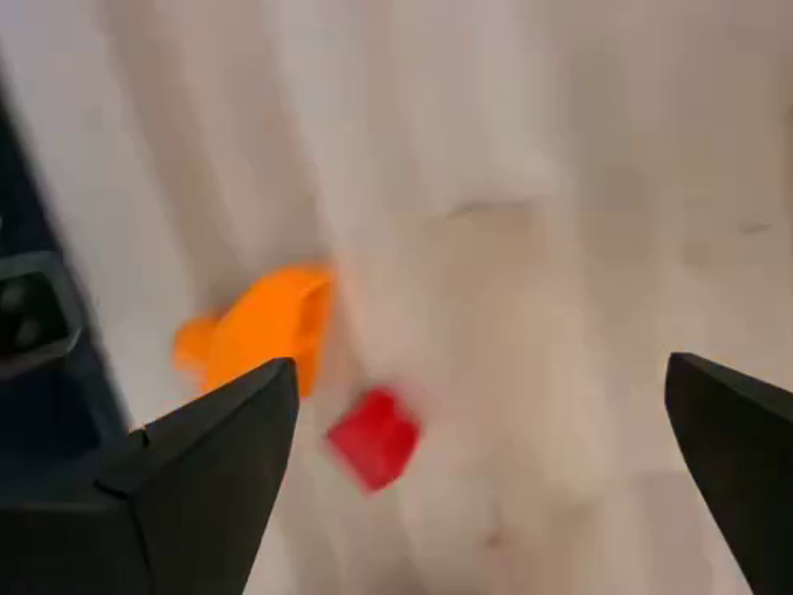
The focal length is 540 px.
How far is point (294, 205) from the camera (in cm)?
23.4
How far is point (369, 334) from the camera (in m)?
0.241
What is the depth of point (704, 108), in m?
0.188
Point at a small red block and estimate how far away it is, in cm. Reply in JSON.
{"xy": [374, 437], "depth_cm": 21.9}
